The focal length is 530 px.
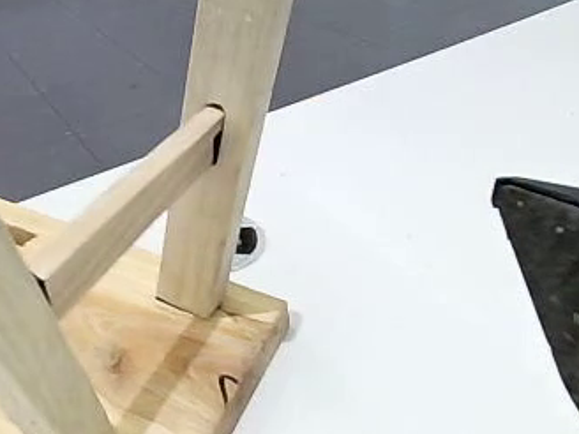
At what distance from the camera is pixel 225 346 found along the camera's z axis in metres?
0.28

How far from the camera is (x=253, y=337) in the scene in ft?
0.95

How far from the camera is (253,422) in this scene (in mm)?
278

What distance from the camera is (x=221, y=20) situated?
0.21 m

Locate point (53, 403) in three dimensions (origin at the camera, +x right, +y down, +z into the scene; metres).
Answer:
(-0.083, 0.065, 0.190)

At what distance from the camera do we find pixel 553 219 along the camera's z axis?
82mm

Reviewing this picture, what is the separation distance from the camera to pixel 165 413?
10.05 inches

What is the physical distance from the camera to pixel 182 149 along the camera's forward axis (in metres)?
0.21

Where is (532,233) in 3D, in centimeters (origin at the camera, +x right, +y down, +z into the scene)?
(3.9, 0.3, 8.8)

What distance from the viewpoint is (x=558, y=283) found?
82 mm

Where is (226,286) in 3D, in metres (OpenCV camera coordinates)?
(-0.036, 0.039, 0.303)

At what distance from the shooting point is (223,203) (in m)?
0.25
